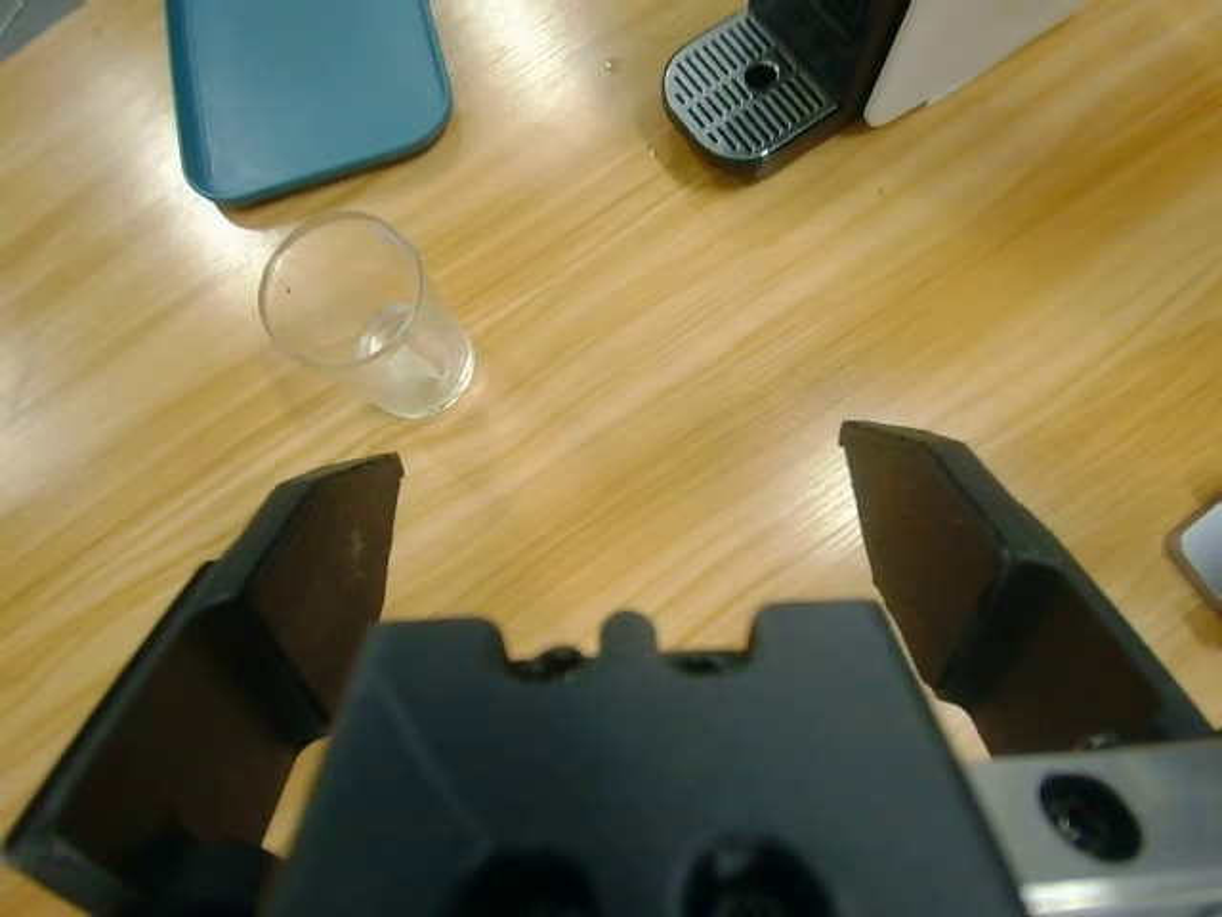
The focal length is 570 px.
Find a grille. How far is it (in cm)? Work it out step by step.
Location: (736, 119)
Edge pixels: (695, 136), (786, 53)
Size in the image = sqrt((786 - 695)**2 + (136 - 53)**2) = 123 px
Physical size ~ 7.2 cm
Depth = focal length * physical size / size in the image = 570 * 7.2 / 123 = 33.4 cm
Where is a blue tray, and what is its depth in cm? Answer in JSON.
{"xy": [298, 94], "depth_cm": 35.2}
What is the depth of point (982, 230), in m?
0.321
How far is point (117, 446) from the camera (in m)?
0.325
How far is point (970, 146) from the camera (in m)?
0.329
